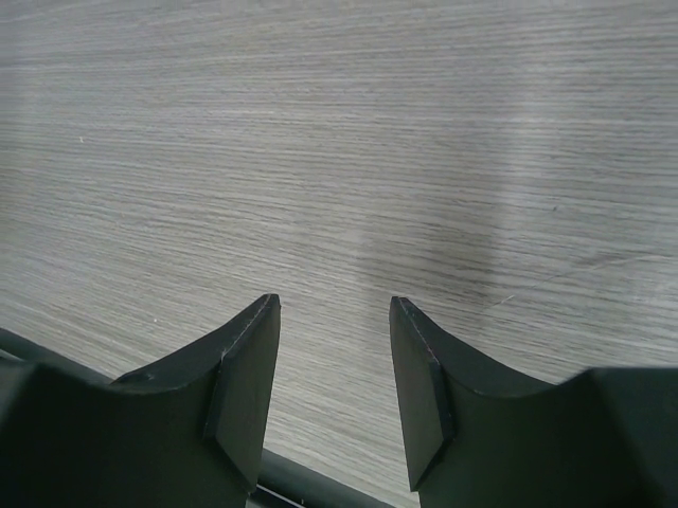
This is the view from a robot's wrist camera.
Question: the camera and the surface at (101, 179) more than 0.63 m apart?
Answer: no

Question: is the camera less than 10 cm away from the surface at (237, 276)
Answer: no

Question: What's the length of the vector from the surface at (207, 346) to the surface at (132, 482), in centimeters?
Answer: 4.2 cm

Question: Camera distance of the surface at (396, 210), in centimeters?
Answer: 20.1 cm

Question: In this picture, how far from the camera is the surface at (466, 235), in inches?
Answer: 7.4 in

